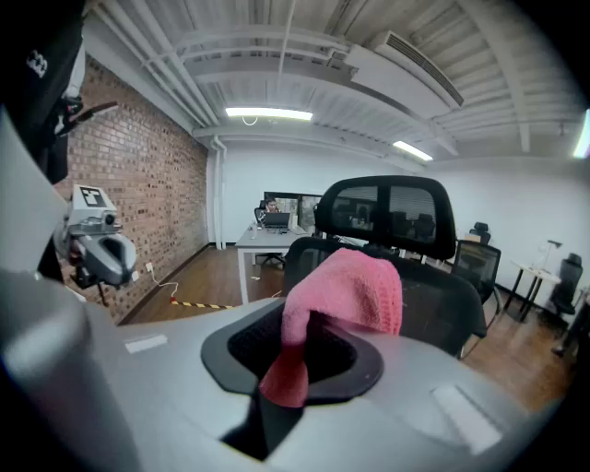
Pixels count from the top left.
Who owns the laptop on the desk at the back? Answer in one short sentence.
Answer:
I can't tell from the photo who owns it.
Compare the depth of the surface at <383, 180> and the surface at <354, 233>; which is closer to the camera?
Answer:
Of the two, the surface at <383, 180> and the surface at <354, 233>, the one nearest the camera is the surface at <383, 180>.
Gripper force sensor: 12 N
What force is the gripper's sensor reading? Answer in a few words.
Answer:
12 N
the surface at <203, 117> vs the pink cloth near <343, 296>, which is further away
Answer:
Depth comparison of the surface at <203, 117> and the pink cloth near <343, 296>: the farther is the surface at <203, 117>.
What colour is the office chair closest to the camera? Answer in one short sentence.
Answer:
The closest office chair is black.
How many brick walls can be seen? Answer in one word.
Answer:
One
